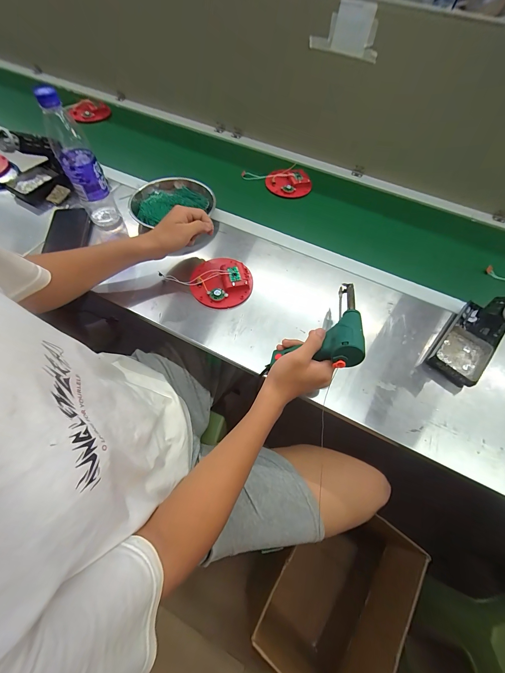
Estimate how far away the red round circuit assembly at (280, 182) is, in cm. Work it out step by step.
Endpoints: (244, 180), (305, 172)
Real size ≈ 16.7 cm
Size in the image = √((305 - 244)² + (180 - 172)²) = 62 px
Focal length ≈ 270 px
Distance from the camera = focal length × real size / size in the image = 270 × 16.7 / 62 = 72.7 cm
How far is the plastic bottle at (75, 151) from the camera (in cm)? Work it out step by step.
Endpoints: (38, 86), (116, 234)
Real size ≈ 32.8 cm
Size in the image = √((116 - 38)² + (234 - 86)²) = 167 px
Distance from the camera = focal length × real size / size in the image = 270 × 32.8 / 167 = 53.0 cm
